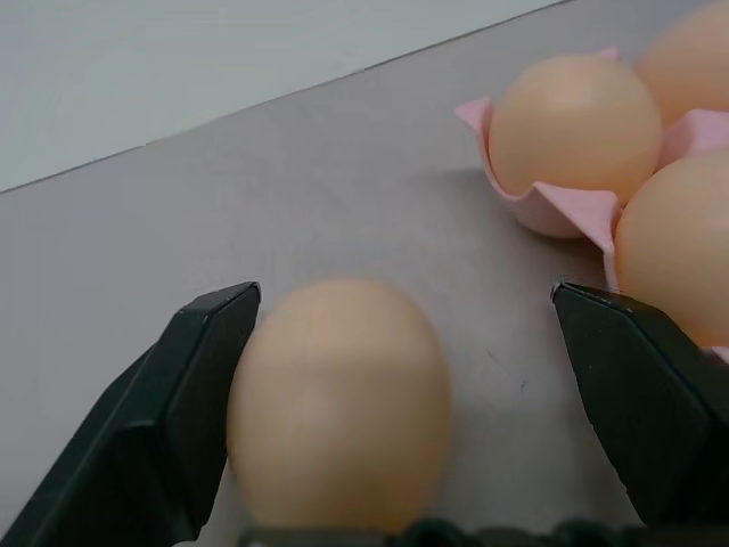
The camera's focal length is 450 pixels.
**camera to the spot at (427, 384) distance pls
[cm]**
About 7.3 cm

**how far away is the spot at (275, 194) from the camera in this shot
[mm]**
About 134 mm

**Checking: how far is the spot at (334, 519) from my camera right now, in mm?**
About 63 mm

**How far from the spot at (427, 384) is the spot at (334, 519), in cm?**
About 2.4 cm

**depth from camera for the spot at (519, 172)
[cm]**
About 10.0 cm

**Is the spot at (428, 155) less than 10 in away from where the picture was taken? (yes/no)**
Yes

